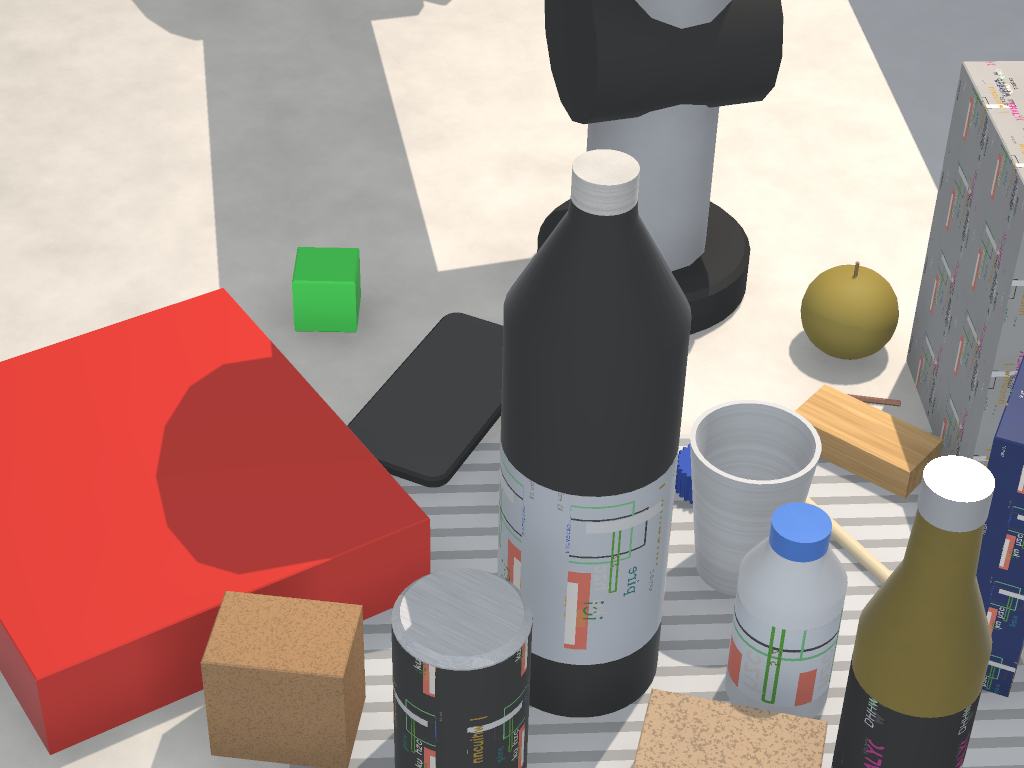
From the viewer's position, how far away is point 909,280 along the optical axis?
1333 mm

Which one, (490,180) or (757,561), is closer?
(757,561)

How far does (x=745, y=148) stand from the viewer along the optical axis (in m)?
1.465

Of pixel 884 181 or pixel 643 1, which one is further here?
pixel 884 181

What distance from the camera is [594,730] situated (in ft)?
3.298

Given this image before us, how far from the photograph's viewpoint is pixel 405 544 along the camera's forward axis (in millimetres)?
1048

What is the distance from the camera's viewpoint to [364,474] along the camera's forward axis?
107.4 cm

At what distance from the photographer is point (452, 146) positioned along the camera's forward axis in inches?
57.40

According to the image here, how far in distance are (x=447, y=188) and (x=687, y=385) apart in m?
0.278

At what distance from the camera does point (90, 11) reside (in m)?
1.615

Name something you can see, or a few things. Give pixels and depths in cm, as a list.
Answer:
- cube (326,289): 124.9 cm
- box (284,680): 94.4 cm

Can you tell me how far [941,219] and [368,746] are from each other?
0.475 meters

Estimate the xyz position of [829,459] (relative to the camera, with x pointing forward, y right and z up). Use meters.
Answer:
(1.178, 0.194, -0.046)

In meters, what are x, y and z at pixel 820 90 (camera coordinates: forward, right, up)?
(1.537, 0.246, 0.234)

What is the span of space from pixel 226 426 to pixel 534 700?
0.798ft

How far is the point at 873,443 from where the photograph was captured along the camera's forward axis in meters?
1.161

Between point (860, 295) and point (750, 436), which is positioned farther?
point (860, 295)

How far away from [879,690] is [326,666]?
267 mm
